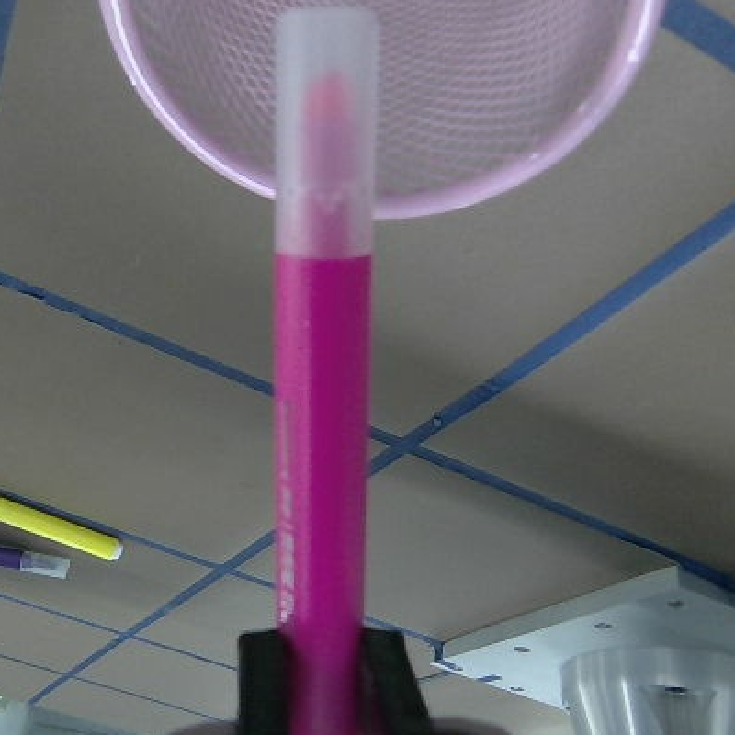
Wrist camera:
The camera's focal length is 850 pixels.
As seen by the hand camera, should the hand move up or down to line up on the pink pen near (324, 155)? up
